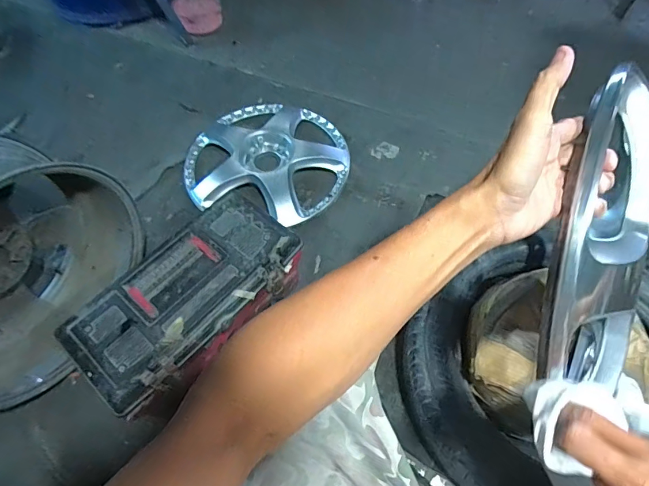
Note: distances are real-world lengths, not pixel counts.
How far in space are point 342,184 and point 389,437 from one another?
78.5 centimetres

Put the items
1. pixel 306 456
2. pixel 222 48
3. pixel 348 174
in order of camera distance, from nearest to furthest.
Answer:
1. pixel 306 456
2. pixel 348 174
3. pixel 222 48

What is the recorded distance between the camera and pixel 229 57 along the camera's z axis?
1394mm

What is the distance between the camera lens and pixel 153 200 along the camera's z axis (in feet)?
3.523

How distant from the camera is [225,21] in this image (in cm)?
147.5

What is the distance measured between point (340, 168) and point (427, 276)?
2.655 feet

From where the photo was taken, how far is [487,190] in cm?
29.5

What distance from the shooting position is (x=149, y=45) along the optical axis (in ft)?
4.382

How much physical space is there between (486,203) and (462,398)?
458 millimetres

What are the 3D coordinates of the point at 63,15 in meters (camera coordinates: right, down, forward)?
(-0.933, -0.813, 1.440)

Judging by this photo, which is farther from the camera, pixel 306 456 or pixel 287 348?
pixel 306 456

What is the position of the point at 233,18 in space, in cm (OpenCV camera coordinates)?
(-33.6, -83.0, 149.2)

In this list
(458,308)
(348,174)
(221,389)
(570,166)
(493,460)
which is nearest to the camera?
(221,389)

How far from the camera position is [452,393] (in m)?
0.654

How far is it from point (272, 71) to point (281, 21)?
0.299 m

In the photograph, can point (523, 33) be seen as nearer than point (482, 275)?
No

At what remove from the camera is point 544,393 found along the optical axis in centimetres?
33.9

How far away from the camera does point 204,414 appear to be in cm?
25.9

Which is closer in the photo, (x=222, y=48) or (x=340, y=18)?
(x=222, y=48)

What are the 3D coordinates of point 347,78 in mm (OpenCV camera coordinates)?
(79, -559, 1371)

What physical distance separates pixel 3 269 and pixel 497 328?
913 mm

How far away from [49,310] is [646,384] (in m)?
1.145

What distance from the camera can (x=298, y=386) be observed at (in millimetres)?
283
